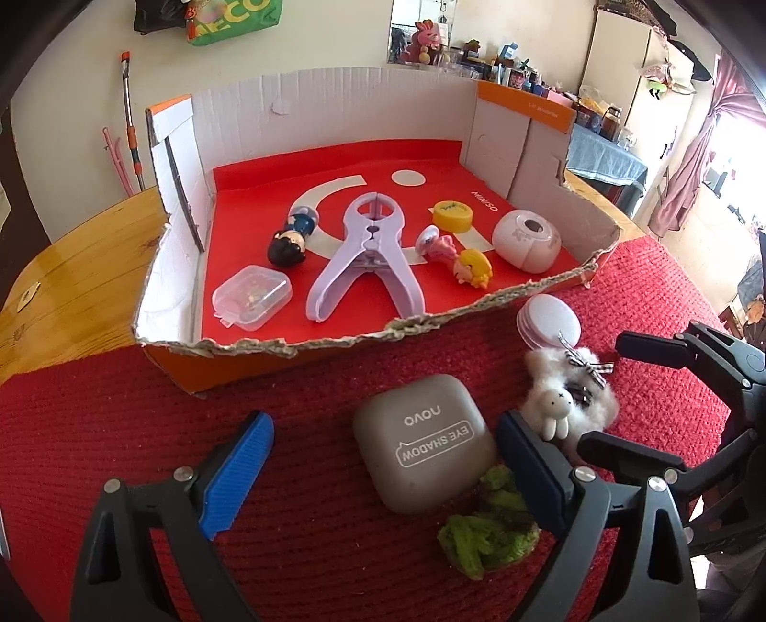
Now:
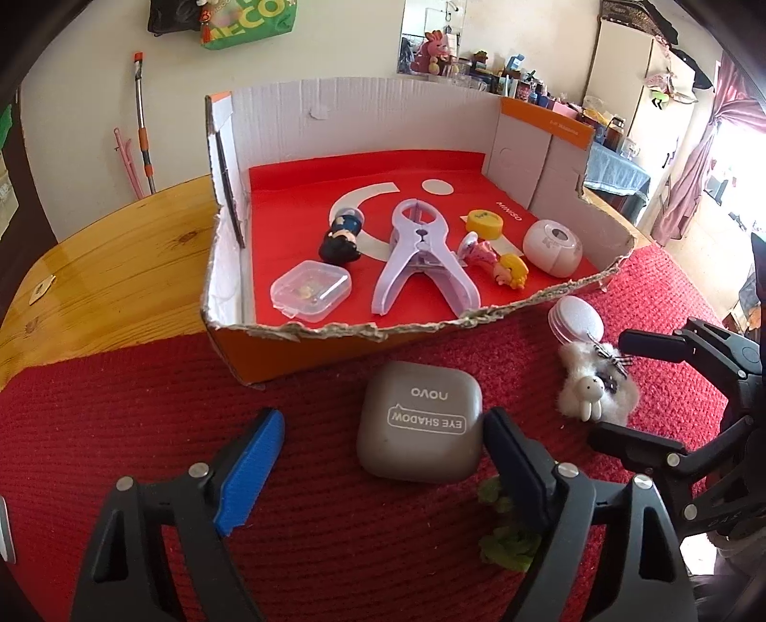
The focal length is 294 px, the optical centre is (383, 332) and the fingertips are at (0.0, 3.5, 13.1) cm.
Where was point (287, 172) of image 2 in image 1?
[250, 170]
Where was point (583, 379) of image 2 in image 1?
[547, 393]
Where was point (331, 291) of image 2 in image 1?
[267, 298]
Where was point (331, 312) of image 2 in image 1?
[269, 319]
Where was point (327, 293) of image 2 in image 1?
[263, 300]
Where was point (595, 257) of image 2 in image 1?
[577, 249]
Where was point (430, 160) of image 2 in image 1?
[402, 150]
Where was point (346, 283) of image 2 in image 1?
[284, 289]
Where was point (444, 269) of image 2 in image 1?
[391, 269]
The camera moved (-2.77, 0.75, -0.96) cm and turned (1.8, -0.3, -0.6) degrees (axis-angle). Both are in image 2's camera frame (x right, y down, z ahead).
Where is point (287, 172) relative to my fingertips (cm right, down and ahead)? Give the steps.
Same point in image 1: (250, 170)
Lens distortion: too large to triangulate
Depth ≈ 23.1 cm
Right of the camera ≈ -8.8 cm
Down from the camera ≈ -14.7 cm
Offset = (right, down, depth) − fingertips = (-8.8, -14.7, 23.1) − (0.0, 3.5, 13.1) = (-8.8, -18.2, 10.0) cm
Between the fingers? no
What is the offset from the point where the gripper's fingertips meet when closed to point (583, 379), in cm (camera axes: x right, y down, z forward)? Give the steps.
Same point in image 1: (547, 393)
Lens distortion: too large to triangulate
Depth ≈ 12.1 cm
Right of the camera ≈ 10.0 cm
Down from the camera ≈ 2.4 cm
Offset = (right, down, depth) − fingertips = (10.0, 2.4, 12.1) − (0.0, 3.5, 13.1) = (10.0, -1.1, -1.0) cm
Between the fingers? no
